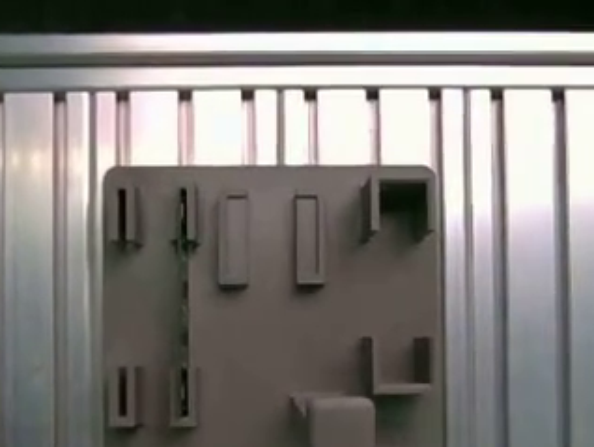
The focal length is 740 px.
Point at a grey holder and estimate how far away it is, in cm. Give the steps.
Position in the image: (273, 294)
Endpoints: (105, 343), (441, 340)
Size in the image = sqrt((441 - 105)**2 + (343 - 340)**2) = 336 px
Actual size ~ 20.2 cm
Depth = focal length * actual size / size in the image = 740 * 20.2 / 336 = 44.5 cm
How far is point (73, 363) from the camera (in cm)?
46.2
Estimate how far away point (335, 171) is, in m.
0.456
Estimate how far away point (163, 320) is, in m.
0.453
